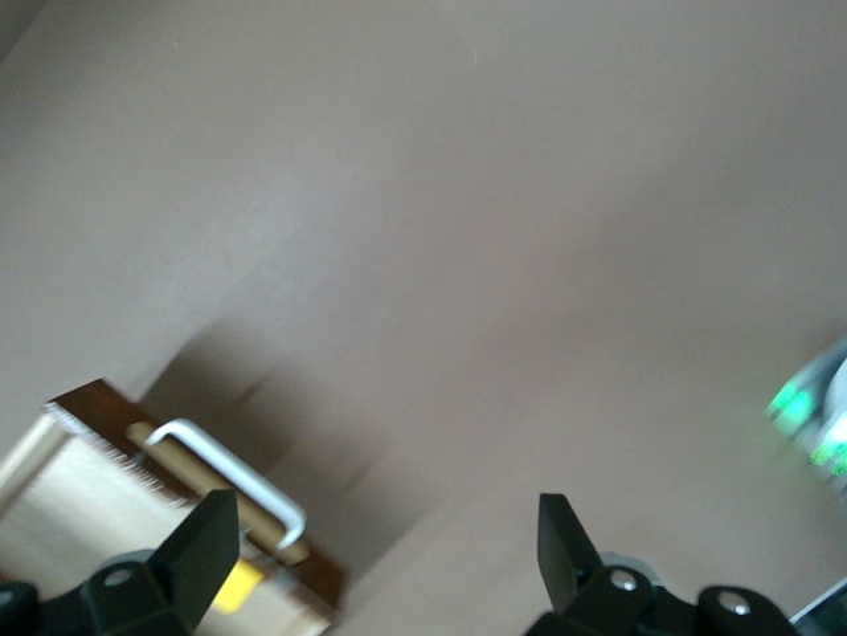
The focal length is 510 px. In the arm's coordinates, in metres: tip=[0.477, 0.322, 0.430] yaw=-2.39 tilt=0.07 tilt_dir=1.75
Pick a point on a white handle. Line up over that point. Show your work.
White handle: pixel (187, 431)
Where the gripper would land: (428, 305)
Error right in the image ≈ -0.227 m
Error up in the image ≈ -0.100 m
Image right, in the arm's axes = (cos(yaw), sin(yaw)) = (cos(-2.39), sin(-2.39)) = (-0.731, -0.683)
Image up, in the arm's axes = (-sin(yaw), cos(yaw)) = (0.683, -0.731)
Move = error right × image right + error up × image up = -0.227 × (-0.731, -0.683) + (-0.100) × (0.683, -0.731) = (0.098, 0.228) m
Goal = tip + move = (0.477, 0.322) + (0.098, 0.228) = (0.575, 0.550) m
Distance to move = √(0.098² + 0.228²) = 0.248 m
Lined up before the move (within 0.02 m)? 0.248 ≥ 0.02, so no
